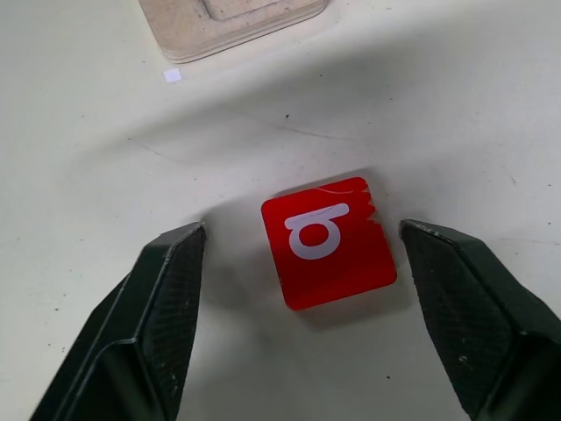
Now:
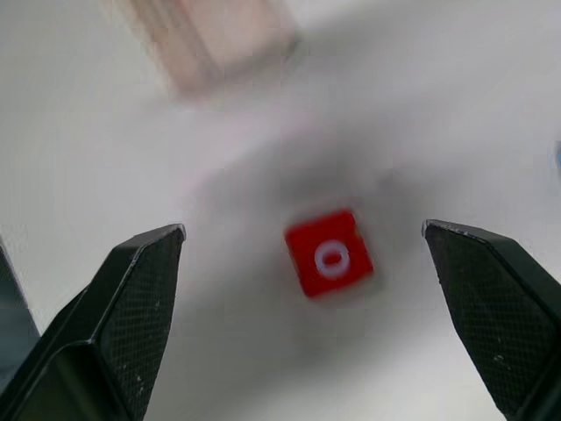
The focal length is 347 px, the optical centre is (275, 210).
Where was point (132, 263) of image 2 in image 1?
on the gripper
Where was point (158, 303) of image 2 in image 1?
on the gripper
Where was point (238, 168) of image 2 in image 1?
[226, 134]
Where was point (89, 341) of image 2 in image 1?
on the gripper
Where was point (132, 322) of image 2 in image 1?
on the gripper
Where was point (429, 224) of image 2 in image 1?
on the gripper
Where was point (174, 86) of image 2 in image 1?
[153, 14]
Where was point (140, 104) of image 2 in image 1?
[103, 34]
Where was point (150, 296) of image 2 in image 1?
on the gripper
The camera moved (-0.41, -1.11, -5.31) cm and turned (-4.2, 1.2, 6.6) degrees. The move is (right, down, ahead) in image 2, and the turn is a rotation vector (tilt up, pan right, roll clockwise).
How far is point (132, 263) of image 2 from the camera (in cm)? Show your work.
In image 1: it moves with the camera, so can't triangulate
Estimated depth: about 7.0 cm
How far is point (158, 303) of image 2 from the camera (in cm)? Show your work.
In image 1: it moves with the camera, so can't triangulate
Estimated depth: about 8.1 cm
